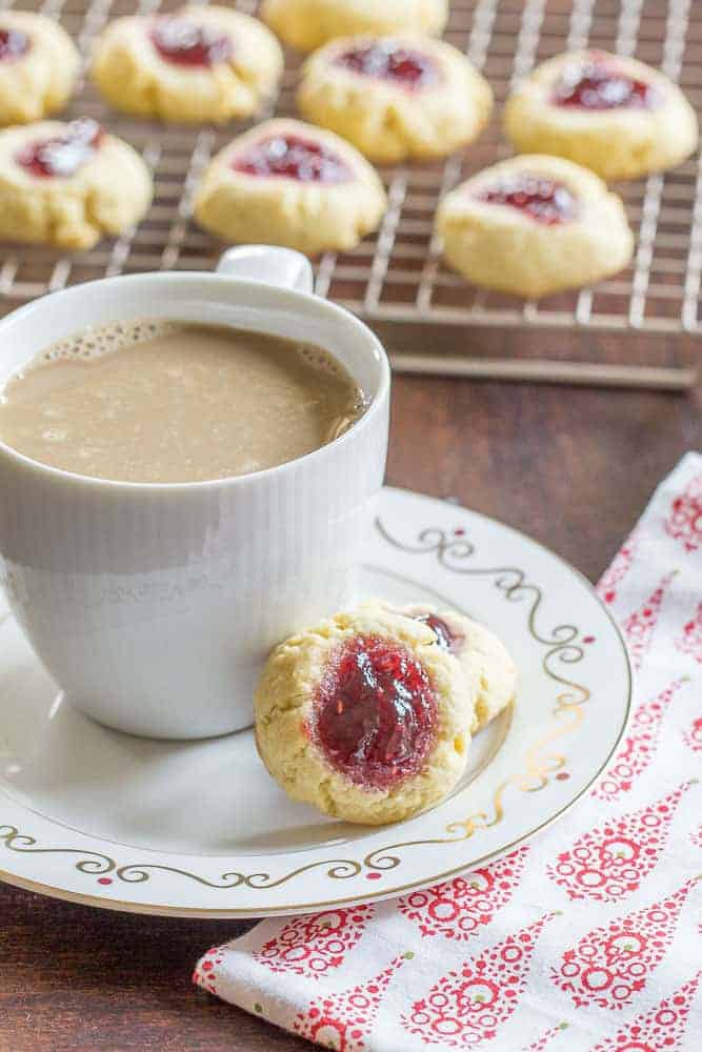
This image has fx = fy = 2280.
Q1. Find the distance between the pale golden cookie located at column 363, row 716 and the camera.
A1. 48.3 cm

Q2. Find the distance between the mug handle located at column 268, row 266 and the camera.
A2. 54.8 cm

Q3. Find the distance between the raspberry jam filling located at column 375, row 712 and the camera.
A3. 48.3 cm

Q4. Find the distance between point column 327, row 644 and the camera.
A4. 49.6 cm

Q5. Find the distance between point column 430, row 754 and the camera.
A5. 48.4 cm

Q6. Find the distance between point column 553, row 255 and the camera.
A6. 73.7 cm

